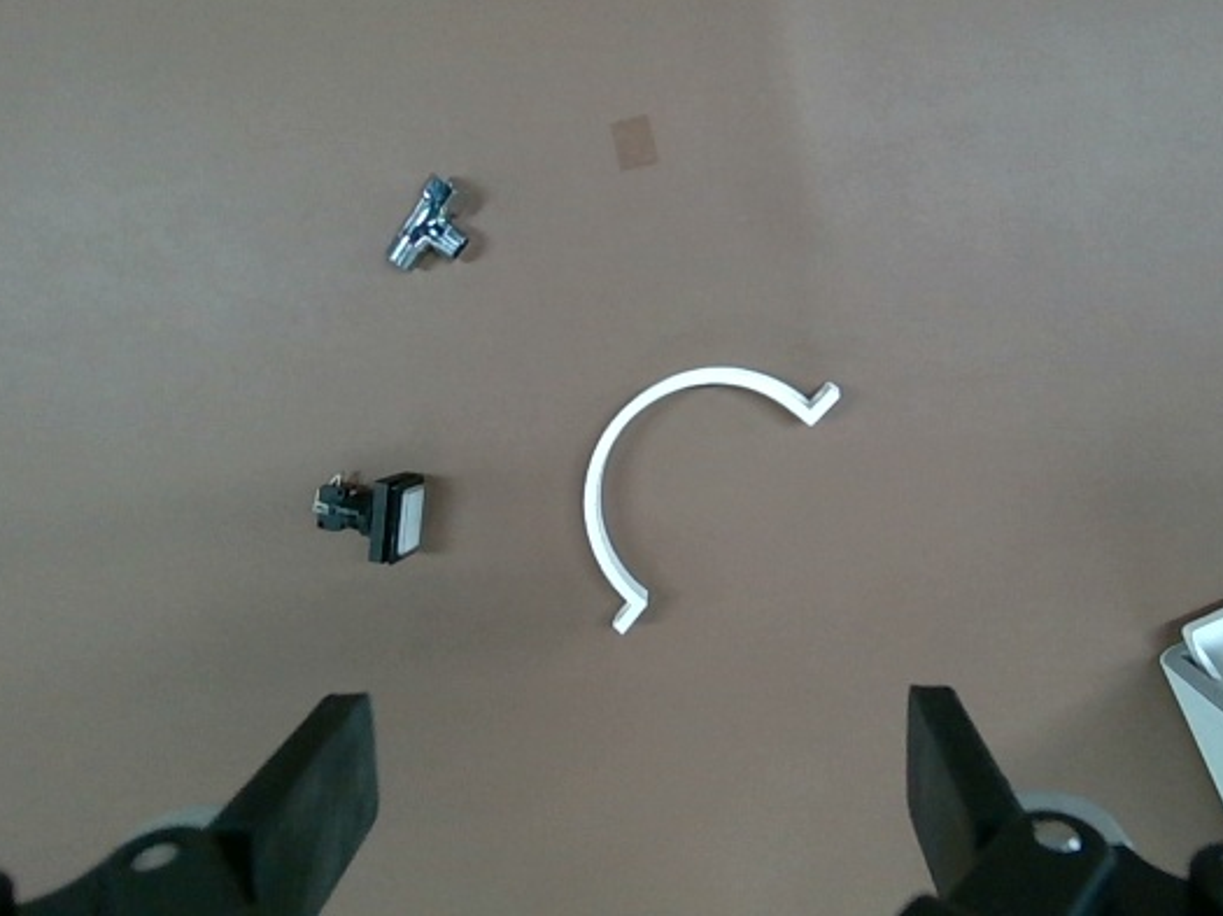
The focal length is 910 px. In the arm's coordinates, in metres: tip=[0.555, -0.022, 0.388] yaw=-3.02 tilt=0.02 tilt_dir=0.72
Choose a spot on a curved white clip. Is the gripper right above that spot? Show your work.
Curved white clip: pixel (702, 378)
Where the gripper would land: (695, 405)
Error right in the picture ~ 0.004 m
Error up in the picture ~ 0.017 m
Picture right, in the arm's axes = (cos(yaw), sin(yaw)) = (cos(-3.02), sin(-3.02)) = (-0.993, -0.121)
Picture up, in the arm's axes = (-sin(yaw), cos(yaw)) = (0.121, -0.993)
Move = error right * picture right + error up * picture up = 0.004 * (-0.993, -0.121) + 0.017 * (0.121, -0.993) = (-0.002, -0.017) m
New position = tip + move = (0.555, -0.022) + (-0.002, -0.017) = (0.553, -0.039) m
Distance to move = sqrt((-0.002)**2 + (-0.017)**2) = 0.017 m
Lined up (within 0.02 m)? 0.017 < 0.02, so yes
